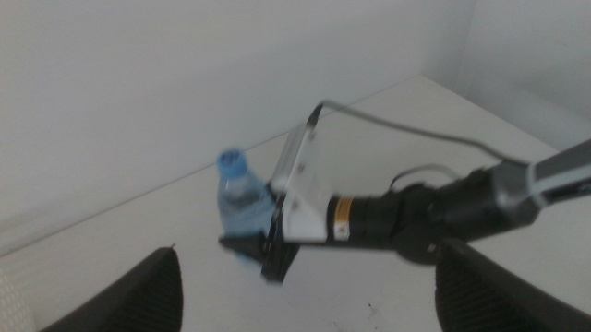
What is the projected distance from the fingertips to the bottle seen at (245,201) along the approach direction?
A. 64.3 cm
B. 129.9 cm
C. 31.9 cm
C. 31.9 cm

sideways move needed to align with the bottle seen at (245,201)?
A. left: 5.9 cm
B. right: 5.9 cm
A. left: 5.9 cm

